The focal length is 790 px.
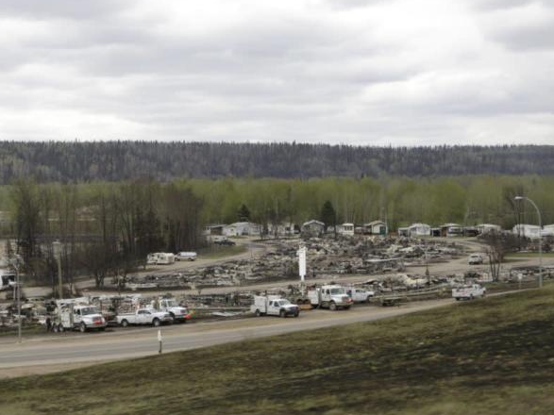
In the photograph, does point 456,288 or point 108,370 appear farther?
point 456,288

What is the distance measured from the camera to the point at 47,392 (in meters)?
26.6

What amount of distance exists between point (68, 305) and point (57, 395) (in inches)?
1416

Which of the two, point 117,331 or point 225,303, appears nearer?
point 117,331

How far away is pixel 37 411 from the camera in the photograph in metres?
22.3

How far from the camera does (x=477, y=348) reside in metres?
25.6

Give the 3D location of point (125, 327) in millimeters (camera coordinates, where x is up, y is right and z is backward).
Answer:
(-8647, -10899, -55665)

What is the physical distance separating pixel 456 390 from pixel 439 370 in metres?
3.53

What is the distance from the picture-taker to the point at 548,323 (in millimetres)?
29170

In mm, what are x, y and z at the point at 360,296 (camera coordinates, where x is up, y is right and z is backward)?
(-7240, 6689, -64073)

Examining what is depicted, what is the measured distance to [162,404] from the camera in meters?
21.6

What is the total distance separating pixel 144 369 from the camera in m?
30.5

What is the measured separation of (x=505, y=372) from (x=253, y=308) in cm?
4052

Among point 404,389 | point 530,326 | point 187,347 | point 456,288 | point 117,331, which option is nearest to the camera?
point 404,389

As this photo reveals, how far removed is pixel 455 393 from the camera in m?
18.2

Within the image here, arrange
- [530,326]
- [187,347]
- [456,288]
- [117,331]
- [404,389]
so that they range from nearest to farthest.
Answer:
1. [404,389]
2. [530,326]
3. [187,347]
4. [117,331]
5. [456,288]

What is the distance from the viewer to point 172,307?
58.0 metres

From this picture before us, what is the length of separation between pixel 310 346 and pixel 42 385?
10695 mm

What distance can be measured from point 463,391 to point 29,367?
25.7 meters

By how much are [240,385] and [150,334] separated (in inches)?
1062

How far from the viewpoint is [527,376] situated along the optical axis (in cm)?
1946

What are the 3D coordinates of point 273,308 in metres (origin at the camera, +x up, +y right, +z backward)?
(-7.41, -0.29, -57.25)

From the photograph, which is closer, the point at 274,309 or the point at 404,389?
the point at 404,389
